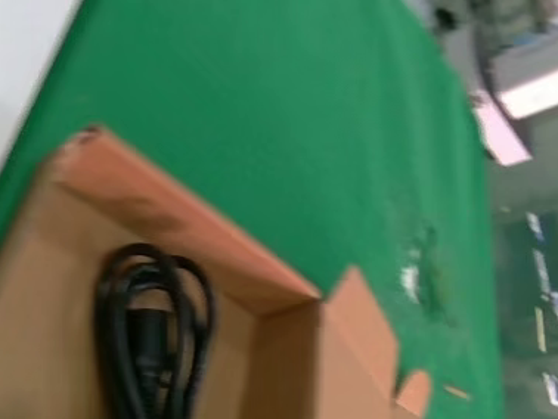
[request] Give the depth of pixel (98,73) relative to the camera. (in metres)
[reply] 0.334 meters.
[request] Camera-to-pixel (96,199) range in metres?
[reply] 0.298 meters.
[request] Taking depth into account, what's the distance between pixel (98,73) and pixel (533,282) in metres?
[reply] 3.674 meters.
[request] Can you estimate how far pixel (536,189) is from pixel (87,24) in metres?
[reply] 4.405 meters.
[request] Say how far pixel (96,199) is from pixel (481,284). (in metres)
[reply] 0.555 meters.
[request] How much further away from here is pixel (536,189) than pixel (419,371) in metres?
[reply] 3.779 meters.
